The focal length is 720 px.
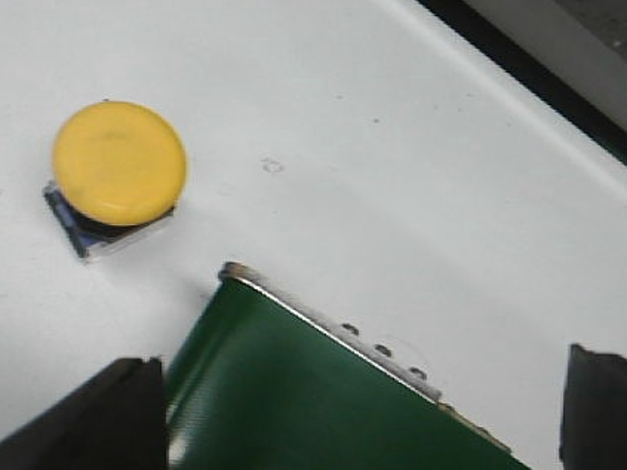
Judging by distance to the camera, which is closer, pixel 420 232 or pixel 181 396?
pixel 181 396

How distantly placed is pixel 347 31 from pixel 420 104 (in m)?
0.048

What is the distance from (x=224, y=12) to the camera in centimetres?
32.4

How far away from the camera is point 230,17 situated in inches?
12.76

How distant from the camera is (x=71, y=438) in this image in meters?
0.088

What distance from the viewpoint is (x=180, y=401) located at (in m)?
0.217

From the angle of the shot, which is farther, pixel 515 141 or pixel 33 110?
pixel 515 141

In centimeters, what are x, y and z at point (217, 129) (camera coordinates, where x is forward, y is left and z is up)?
(31.0, 4.0, 4.4)

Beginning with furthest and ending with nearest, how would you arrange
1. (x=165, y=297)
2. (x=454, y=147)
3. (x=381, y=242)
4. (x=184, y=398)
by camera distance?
(x=454, y=147) > (x=381, y=242) > (x=165, y=297) > (x=184, y=398)

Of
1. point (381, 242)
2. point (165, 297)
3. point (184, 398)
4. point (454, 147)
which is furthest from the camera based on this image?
point (454, 147)

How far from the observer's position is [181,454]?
21.2 cm

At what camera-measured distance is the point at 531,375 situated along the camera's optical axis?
1.089ft

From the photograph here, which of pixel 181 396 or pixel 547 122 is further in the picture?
pixel 547 122

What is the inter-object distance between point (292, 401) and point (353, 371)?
2.2cm

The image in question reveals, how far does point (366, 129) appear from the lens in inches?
13.08

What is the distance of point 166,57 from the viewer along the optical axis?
31.1 centimetres

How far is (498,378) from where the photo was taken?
0.326 m

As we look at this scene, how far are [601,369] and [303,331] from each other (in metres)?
0.134

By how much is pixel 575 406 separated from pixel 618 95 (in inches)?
11.03

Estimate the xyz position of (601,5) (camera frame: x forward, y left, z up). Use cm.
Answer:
(29.5, -11.9, 9.5)

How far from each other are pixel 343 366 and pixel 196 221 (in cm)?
10.0

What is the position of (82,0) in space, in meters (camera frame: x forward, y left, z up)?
(0.305, 0.094, 0.095)

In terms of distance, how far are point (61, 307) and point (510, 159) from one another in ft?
0.706
